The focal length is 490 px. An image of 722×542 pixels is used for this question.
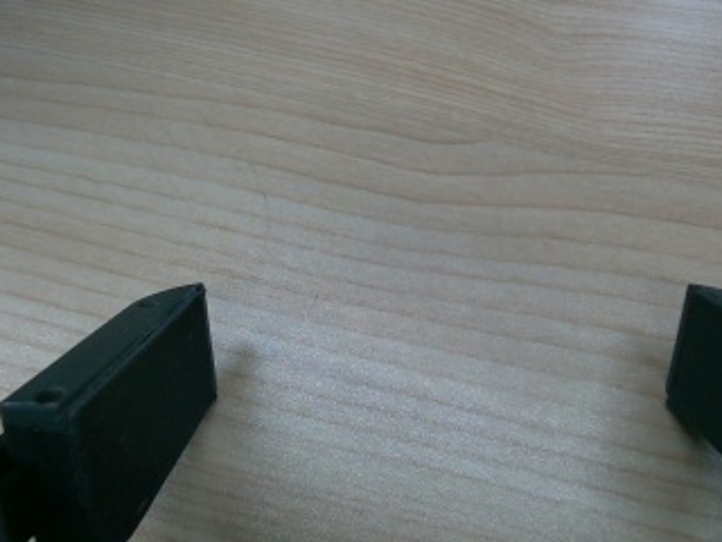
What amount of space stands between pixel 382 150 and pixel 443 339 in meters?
0.054

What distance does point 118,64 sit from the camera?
0.150m

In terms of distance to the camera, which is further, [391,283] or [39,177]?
[39,177]

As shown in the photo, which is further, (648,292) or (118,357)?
(648,292)

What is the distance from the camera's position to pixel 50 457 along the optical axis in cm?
5.7

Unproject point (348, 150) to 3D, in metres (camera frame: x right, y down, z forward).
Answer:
(-0.003, -0.032, 0.131)

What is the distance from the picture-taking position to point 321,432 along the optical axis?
10.0 centimetres

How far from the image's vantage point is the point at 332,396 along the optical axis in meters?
0.103

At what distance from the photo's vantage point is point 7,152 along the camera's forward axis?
138 mm

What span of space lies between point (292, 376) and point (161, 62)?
4.15 inches

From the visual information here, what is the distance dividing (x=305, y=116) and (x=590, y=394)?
0.100 metres

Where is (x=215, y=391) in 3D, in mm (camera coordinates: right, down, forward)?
(-29, 25, 102)

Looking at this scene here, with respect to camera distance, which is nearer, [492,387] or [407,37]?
[492,387]

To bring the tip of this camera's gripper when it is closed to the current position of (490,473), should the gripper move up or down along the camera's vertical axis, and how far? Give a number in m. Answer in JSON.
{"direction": "down", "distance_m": 0.033}

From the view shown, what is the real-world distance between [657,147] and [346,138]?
8.3 centimetres

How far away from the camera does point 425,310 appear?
109mm

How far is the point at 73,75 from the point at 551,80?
0.458 feet

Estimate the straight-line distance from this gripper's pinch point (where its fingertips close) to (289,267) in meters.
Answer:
0.035

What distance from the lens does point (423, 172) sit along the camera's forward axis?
126mm

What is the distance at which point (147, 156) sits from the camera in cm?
13.4

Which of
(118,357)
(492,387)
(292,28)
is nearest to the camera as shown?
(118,357)

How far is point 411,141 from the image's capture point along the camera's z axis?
131 millimetres

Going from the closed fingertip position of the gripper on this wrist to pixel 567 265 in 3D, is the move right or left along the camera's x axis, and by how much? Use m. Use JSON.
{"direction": "right", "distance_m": 0.031}

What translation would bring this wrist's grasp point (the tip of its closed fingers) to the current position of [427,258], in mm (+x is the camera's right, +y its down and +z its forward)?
(-2, -9, 4)

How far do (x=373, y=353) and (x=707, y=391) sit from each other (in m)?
0.062

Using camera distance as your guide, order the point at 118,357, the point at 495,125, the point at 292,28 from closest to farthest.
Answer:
the point at 118,357
the point at 495,125
the point at 292,28

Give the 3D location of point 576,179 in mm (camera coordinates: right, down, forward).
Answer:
(55, -23, 122)
